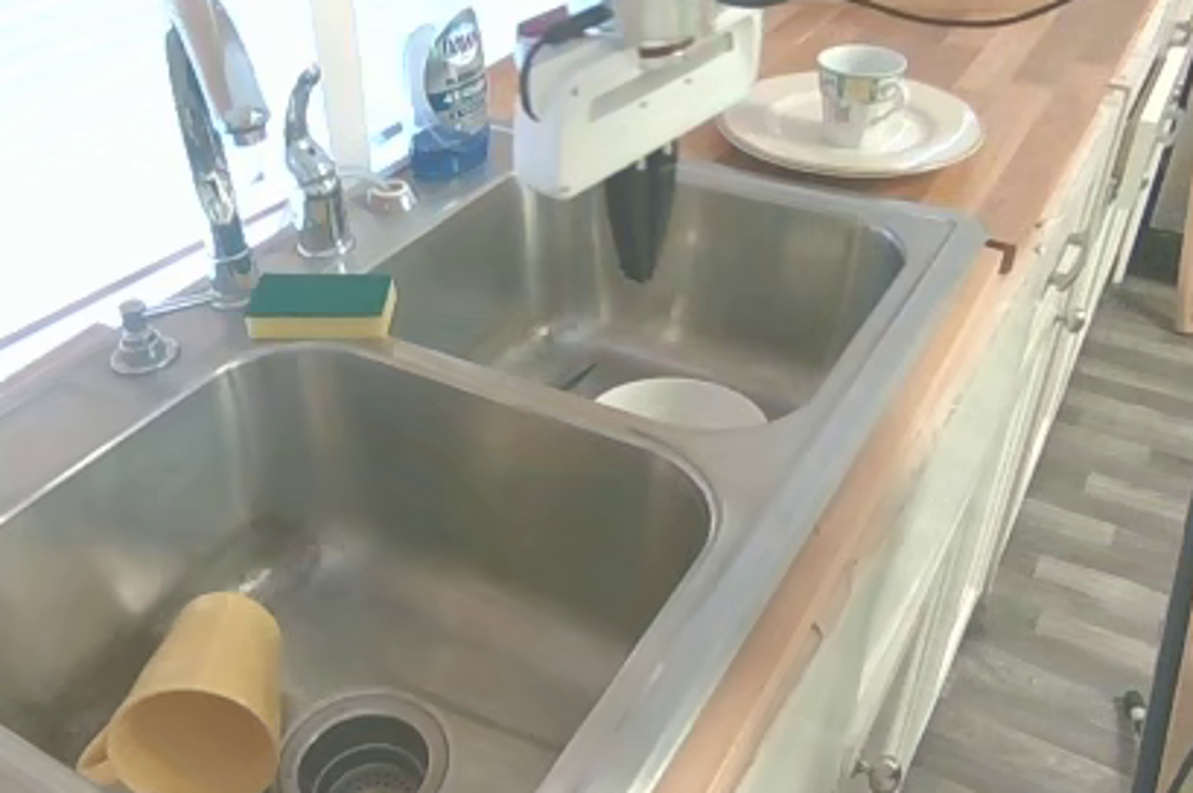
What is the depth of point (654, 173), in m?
0.739
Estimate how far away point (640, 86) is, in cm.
68.5
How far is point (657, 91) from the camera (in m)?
0.696
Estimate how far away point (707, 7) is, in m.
0.658
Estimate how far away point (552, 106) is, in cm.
63.7
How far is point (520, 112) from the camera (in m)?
0.655
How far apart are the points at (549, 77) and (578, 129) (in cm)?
3.5
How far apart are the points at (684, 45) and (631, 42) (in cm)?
4.0
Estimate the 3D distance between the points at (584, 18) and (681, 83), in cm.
9.3
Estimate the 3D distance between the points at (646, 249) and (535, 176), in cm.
12.7
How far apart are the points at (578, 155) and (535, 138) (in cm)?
2.8
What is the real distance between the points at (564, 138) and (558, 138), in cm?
0.4
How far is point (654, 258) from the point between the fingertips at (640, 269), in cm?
1.6
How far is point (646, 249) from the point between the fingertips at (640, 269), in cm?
2.6
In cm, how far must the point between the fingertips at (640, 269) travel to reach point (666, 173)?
7.2
